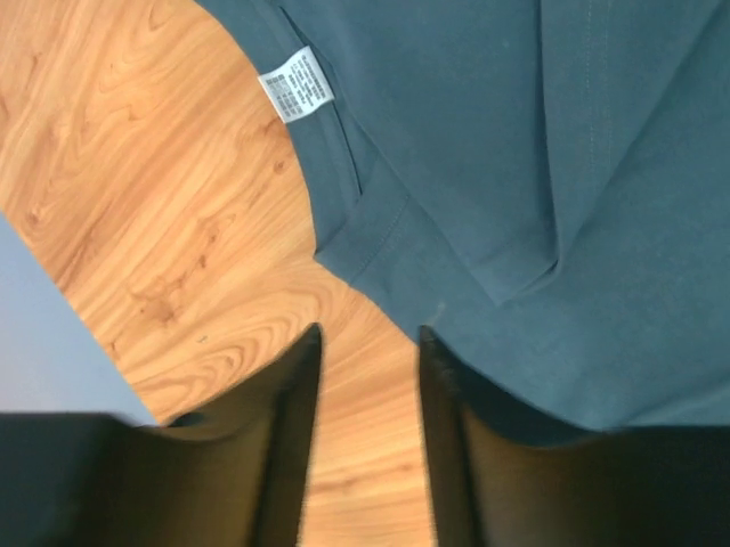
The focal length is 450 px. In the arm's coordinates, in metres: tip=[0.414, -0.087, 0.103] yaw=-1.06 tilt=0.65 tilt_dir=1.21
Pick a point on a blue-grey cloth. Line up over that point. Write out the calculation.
Blue-grey cloth: pixel (516, 160)
Going straight down, the gripper lands at: (448, 259)
Gap right in the image ≈ 0.027 m
Gap up in the image ≈ 0.051 m
Image right, in the arm's axes = (cos(yaw), sin(yaw)) = (cos(-1.06), sin(-1.06)) = (0.489, -0.872)
Image up, in the arm's axes = (-sin(yaw), cos(yaw)) = (0.872, 0.489)
Move = gap right × image right + gap up × image up = 0.027 × (0.489, -0.872) + 0.051 × (0.872, 0.489) = (0.058, 0.001) m
New position = tip + move = (0.414, -0.087) + (0.058, 0.001) = (0.472, -0.086) m
Distance to move = √(0.058² + 0.001²) = 0.058 m
Already lined up (within 0.02 m)? 0.058 ≥ 0.02, so no
